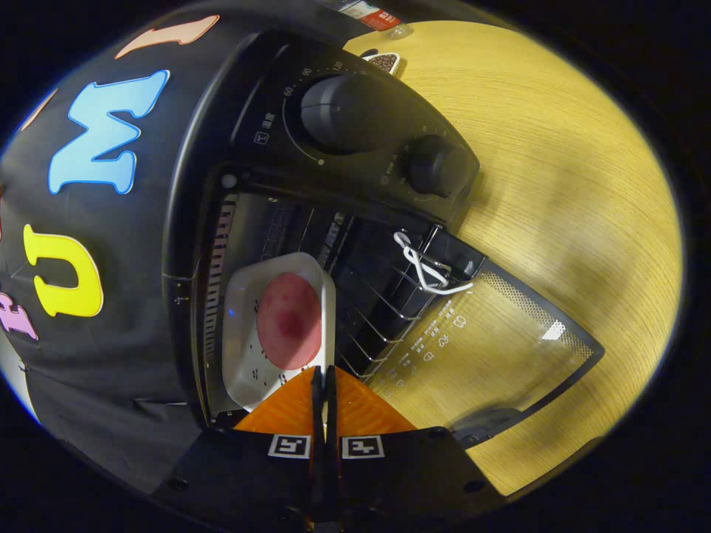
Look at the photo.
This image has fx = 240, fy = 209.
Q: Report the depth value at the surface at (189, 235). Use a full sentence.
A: The surface at (189, 235) has a depth from the camera of 7 cm.
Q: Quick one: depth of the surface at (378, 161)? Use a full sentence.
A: The z-distance from the camera to the surface at (378, 161) is 10 cm.
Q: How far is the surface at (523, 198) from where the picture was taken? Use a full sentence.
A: From the viewpoint of this photo, the surface at (523, 198) is 14 cm away.
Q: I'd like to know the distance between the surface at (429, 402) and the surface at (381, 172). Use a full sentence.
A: As the crow flies, the surface at (429, 402) to the surface at (381, 172) is 22 cm.
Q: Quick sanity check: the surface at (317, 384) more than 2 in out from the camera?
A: yep
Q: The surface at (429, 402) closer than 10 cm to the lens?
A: nope
